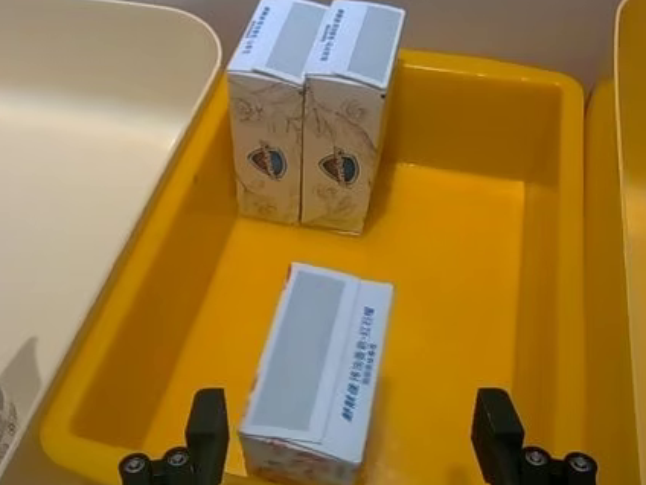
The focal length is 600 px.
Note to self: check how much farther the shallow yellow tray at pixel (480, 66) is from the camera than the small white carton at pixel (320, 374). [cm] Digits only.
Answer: 14.6
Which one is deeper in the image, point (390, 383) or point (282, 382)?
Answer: point (390, 383)
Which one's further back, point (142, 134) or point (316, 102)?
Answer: point (142, 134)
